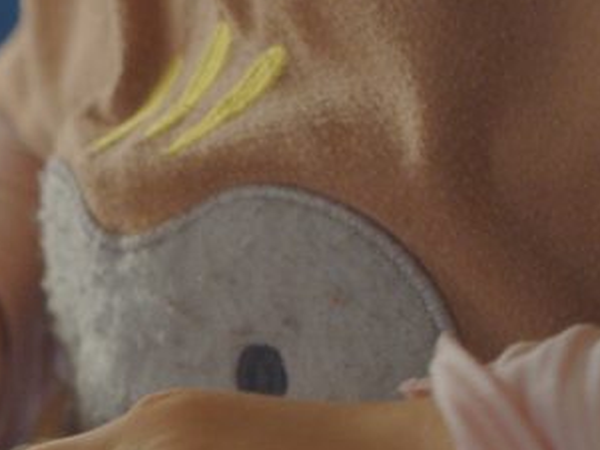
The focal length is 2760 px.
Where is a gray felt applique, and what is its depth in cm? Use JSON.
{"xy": [234, 301], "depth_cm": 53.8}
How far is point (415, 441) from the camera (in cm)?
43.9
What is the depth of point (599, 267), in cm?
49.3
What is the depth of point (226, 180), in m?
0.538
